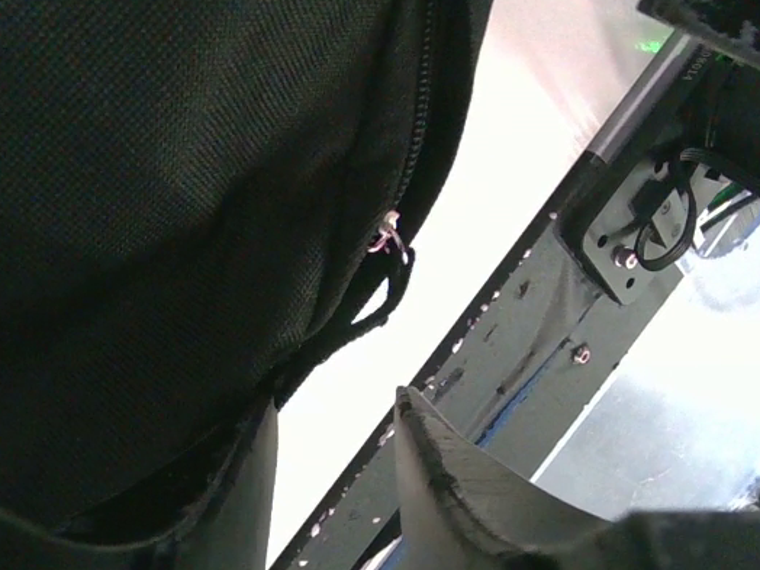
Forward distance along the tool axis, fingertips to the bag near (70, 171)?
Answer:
0.5 centimetres
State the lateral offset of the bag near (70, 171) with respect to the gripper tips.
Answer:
left 4.4 centimetres
